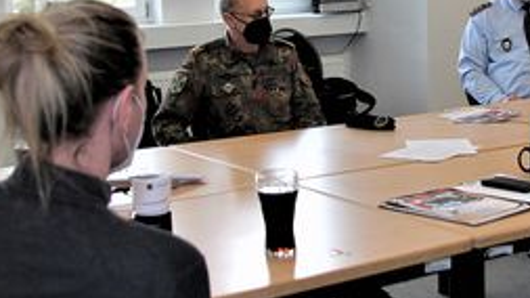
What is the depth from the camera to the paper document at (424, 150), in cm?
318.9
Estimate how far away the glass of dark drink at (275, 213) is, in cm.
211.1
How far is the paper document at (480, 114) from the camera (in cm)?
385.9
